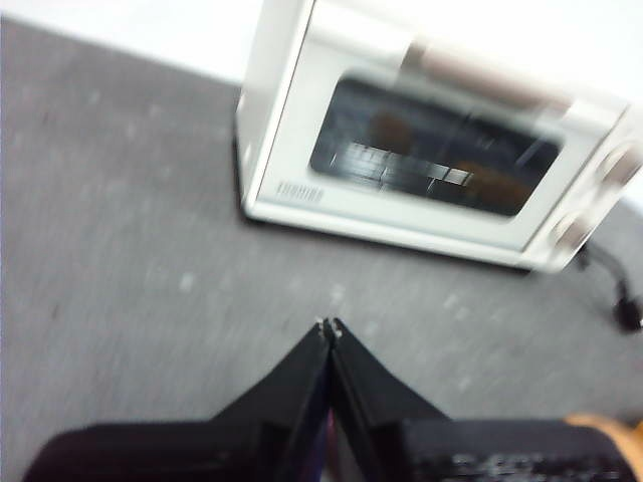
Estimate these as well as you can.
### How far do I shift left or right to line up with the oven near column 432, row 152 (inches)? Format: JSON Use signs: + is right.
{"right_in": 3.4}

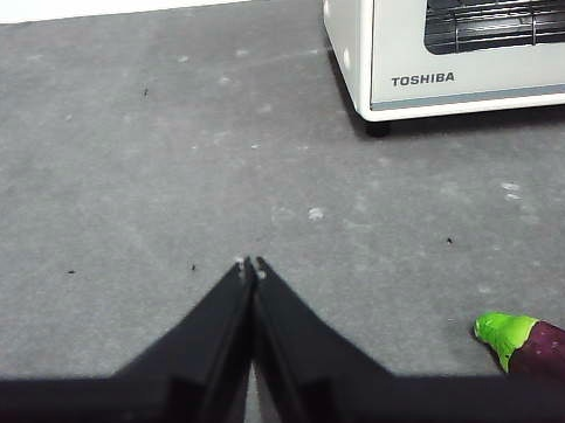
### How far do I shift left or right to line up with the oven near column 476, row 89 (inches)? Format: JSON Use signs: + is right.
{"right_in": 6.0}

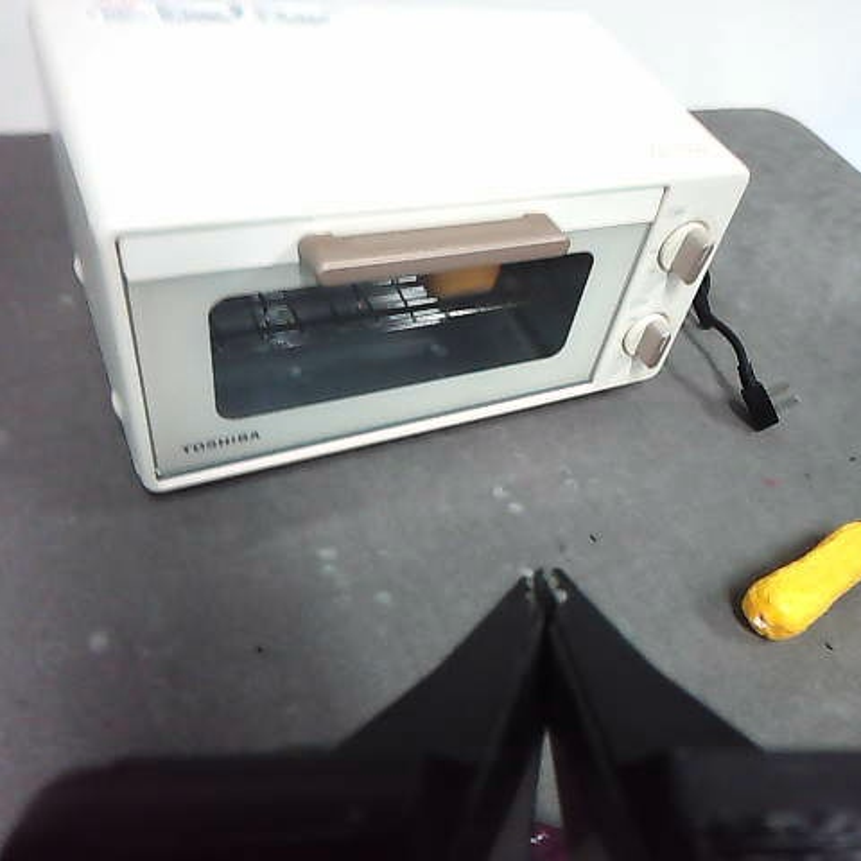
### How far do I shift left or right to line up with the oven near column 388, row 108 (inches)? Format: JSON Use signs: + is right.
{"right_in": -3.3}

